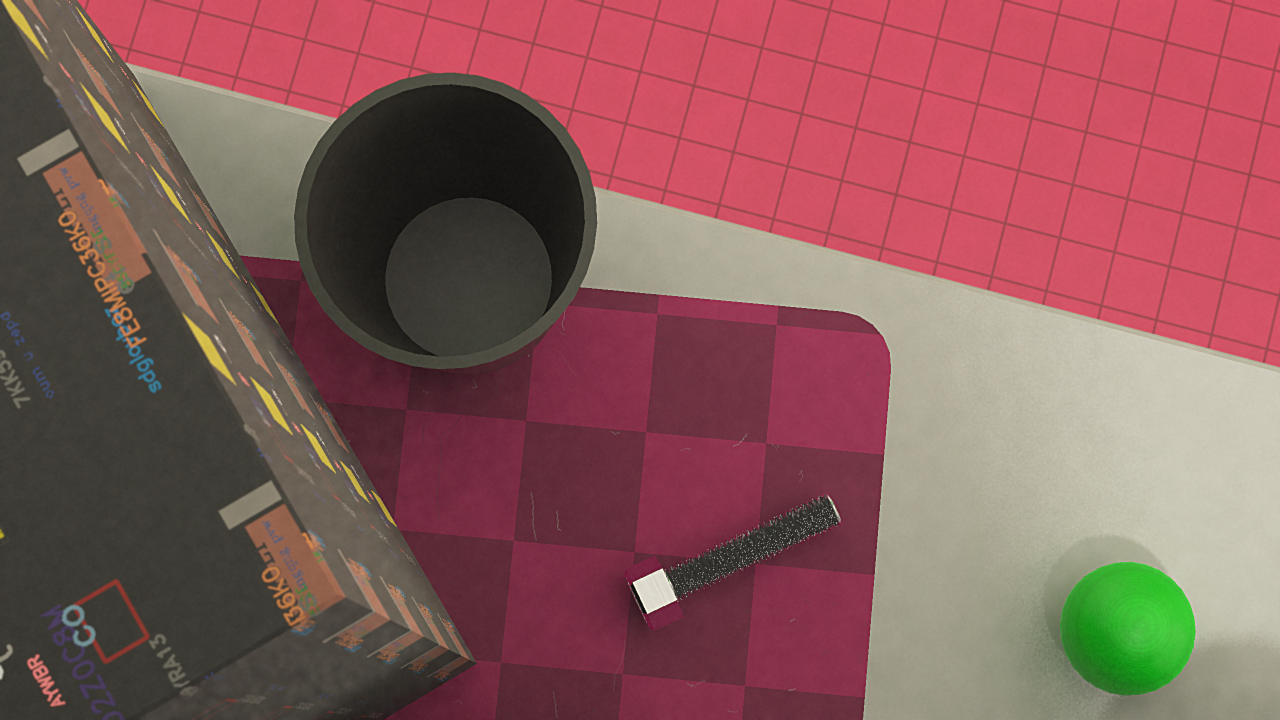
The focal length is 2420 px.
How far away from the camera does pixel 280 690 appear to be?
436mm

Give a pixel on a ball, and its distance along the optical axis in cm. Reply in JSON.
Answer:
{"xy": [1127, 628], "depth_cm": 61.4}

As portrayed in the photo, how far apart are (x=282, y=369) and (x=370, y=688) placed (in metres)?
0.075

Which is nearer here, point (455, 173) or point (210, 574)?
point (210, 574)

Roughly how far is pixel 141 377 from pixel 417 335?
287mm

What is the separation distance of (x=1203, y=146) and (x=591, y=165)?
406 millimetres

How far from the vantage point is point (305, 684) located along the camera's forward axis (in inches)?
17.75

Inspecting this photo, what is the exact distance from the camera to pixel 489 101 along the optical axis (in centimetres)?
59.7

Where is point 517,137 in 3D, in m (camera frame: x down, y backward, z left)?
(-0.056, -0.611, 0.031)

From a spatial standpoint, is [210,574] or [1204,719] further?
[1204,719]

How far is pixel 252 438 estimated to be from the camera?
0.370m

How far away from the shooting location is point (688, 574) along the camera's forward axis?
63.9 centimetres

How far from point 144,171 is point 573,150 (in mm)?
137

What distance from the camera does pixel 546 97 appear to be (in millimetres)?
1613

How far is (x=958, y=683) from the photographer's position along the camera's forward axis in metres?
0.646

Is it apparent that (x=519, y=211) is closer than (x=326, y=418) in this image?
No

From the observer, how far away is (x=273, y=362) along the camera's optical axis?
0.533 metres

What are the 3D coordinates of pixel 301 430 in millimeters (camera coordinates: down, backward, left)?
(14, -492, 69)
